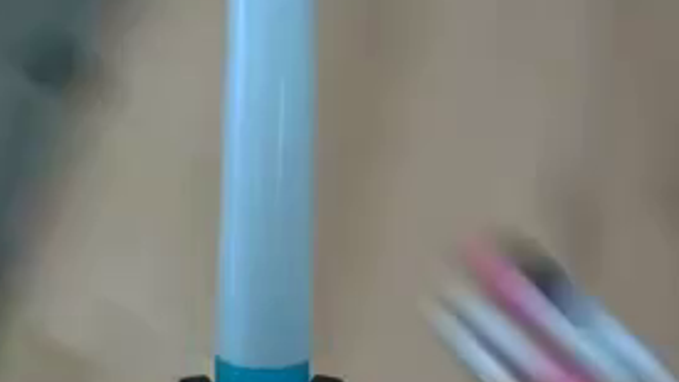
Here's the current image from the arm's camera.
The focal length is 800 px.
which is nearer, the spot at (292, 131) or the spot at (1, 277)
spot at (292, 131)
At what distance from the camera does the spot at (396, 124) appear, in millimeters? Digits only.
460
In the actual world, the spot at (1, 277) is how far from the spot at (418, 203), in millimeters? Digits only.
265
the depth at the spot at (391, 304), in millimeters? Digits only.
410
Looking at this photo, what's the depth of the spot at (438, 257), in millimeters? Digits only.
416
